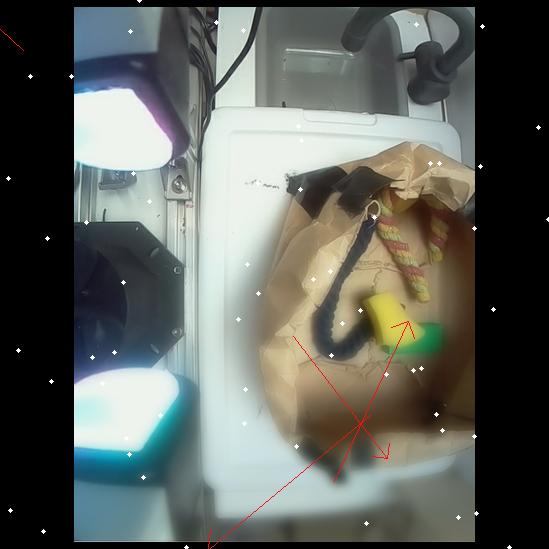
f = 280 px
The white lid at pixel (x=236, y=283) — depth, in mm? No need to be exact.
Roughly 288 mm
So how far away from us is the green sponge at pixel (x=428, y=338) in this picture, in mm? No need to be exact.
Roughly 297 mm
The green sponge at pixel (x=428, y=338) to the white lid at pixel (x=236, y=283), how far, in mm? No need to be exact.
Roughly 219 mm
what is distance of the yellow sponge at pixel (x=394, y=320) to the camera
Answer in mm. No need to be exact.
Roughly 273 mm
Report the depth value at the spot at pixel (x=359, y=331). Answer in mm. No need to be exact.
Roughly 291 mm
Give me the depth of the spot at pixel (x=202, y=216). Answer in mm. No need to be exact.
Roughly 287 mm
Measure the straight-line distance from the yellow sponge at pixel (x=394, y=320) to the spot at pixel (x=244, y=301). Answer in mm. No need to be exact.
Roughly 153 mm
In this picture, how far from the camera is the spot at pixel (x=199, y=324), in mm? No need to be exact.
Roughly 285 mm
